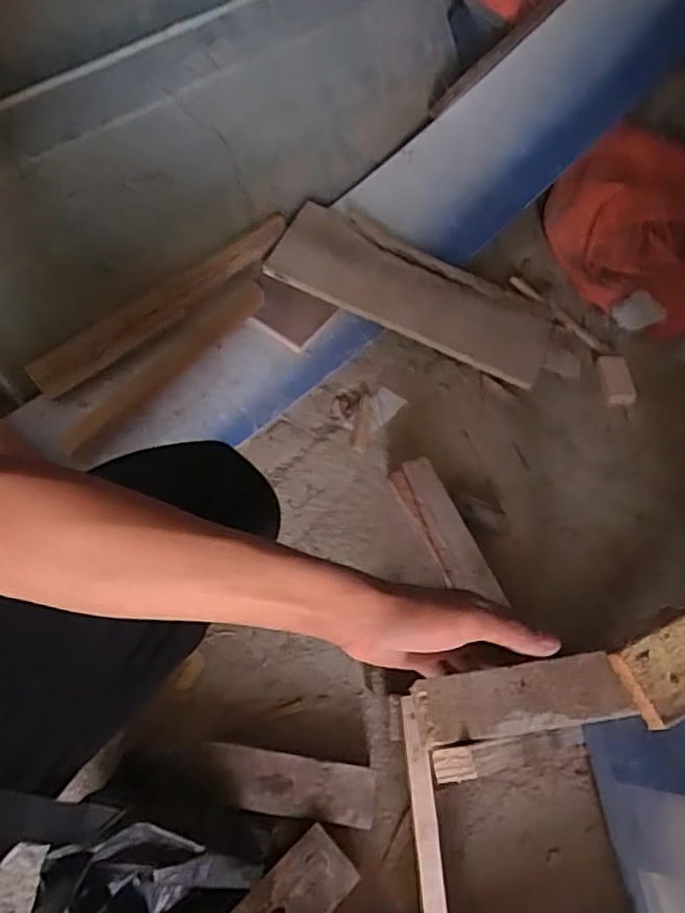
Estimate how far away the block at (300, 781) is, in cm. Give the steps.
Endpoints: (213, 772), (374, 800)
True size ~ 15.9 cm
Apparent size = sqrt((374 - 213)**2 + (800 - 772)**2) = 163 px
Focal length ~ 640 px
Depth = focal length * true size / apparent size = 640 * 15.9 / 163 = 62.4 cm
